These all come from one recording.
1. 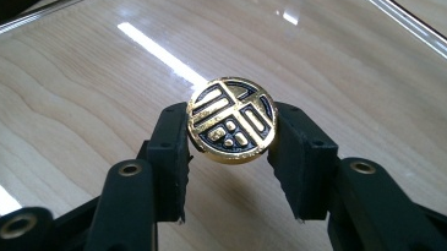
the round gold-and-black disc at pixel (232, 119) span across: 1.2 in
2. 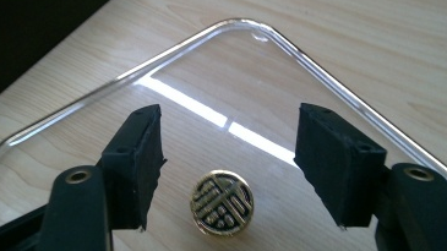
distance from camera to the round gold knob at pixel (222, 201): 5.4 in
